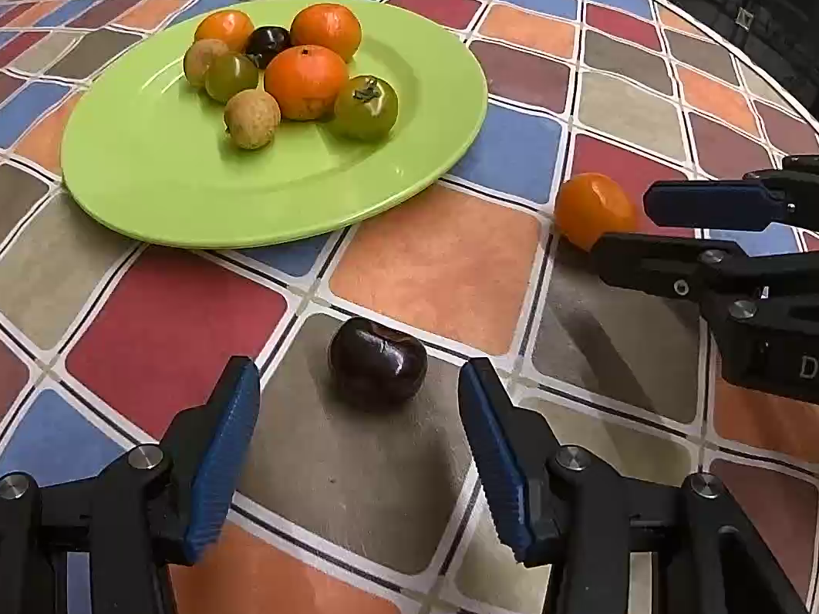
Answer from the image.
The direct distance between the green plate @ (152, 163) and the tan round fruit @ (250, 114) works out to 5 cm.
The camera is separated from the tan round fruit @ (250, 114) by 20 cm.
